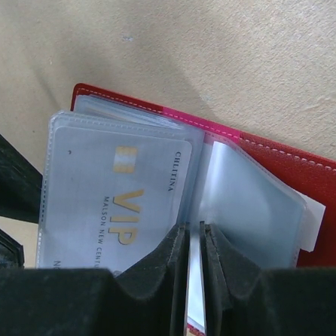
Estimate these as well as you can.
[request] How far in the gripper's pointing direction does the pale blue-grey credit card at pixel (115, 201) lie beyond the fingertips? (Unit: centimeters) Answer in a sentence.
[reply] That'd be 0.5 cm.
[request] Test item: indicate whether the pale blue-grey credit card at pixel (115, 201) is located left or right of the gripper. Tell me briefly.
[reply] Left, judging by the image.
